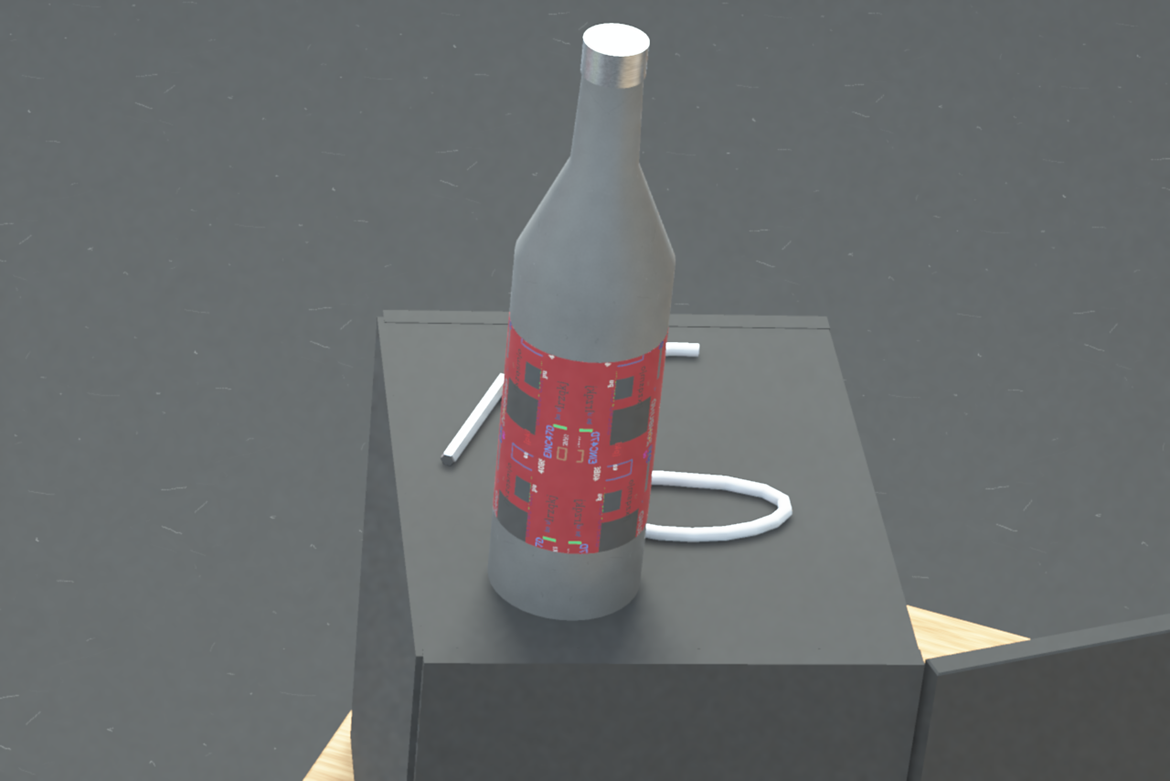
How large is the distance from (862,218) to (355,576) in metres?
0.822

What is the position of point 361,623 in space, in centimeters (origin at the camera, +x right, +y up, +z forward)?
(-12.5, -13.0, 231.7)

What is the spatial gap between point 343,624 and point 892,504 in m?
0.538

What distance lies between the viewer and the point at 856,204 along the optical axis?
164.16 inches

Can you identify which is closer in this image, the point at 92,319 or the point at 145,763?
the point at 145,763

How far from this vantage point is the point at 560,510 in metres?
1.983

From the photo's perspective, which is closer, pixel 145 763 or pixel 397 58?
pixel 145 763

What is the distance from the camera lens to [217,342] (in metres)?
3.859

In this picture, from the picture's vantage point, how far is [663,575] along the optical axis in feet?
6.746

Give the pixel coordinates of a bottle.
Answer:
[584,360]

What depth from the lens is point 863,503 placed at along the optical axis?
2.124 meters

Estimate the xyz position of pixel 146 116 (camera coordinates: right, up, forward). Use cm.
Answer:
(-44.5, 27.8, 420.0)

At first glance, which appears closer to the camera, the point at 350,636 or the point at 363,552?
the point at 363,552

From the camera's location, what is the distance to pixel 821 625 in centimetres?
203.2

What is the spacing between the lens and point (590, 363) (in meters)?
1.936

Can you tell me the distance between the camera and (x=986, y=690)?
202.6 centimetres

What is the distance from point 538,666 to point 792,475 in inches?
8.63

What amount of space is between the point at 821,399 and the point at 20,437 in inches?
64.03
